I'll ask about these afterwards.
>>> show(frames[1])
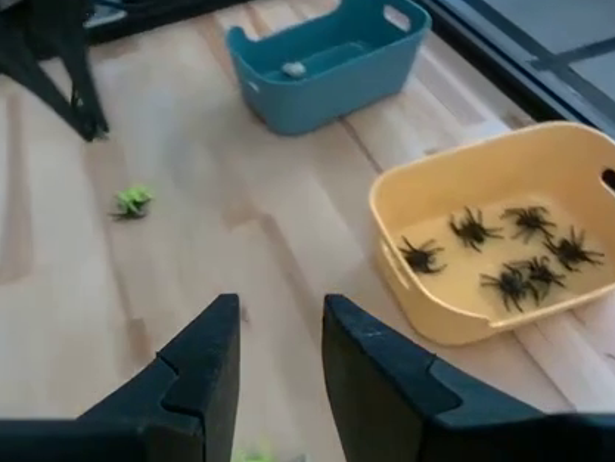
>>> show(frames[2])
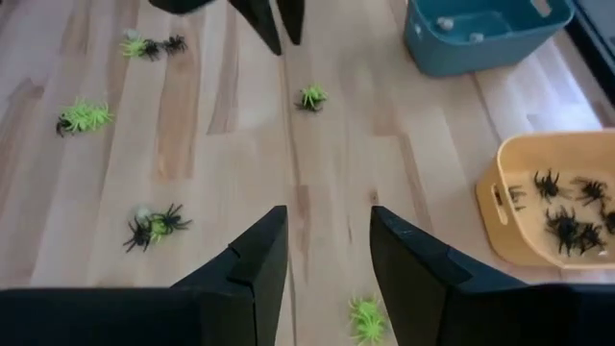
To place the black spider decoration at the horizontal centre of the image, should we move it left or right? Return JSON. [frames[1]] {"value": "left"}
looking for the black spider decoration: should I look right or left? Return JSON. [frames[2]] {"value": "right"}
